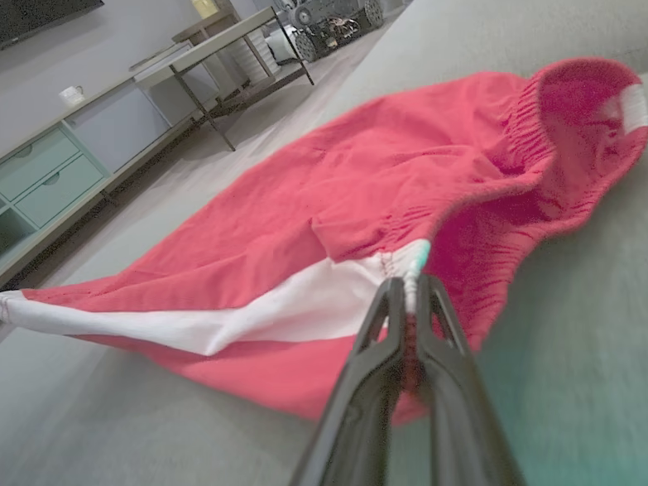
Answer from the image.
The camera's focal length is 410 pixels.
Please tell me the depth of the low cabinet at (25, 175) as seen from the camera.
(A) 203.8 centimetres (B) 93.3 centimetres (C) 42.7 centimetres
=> A
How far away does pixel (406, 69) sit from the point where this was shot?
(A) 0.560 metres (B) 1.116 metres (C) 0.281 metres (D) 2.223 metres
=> A
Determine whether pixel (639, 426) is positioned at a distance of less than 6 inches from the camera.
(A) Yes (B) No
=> A
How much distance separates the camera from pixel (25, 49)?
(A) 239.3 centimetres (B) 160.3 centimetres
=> A
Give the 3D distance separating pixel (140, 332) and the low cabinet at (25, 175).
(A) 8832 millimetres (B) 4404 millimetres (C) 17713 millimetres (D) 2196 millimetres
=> D
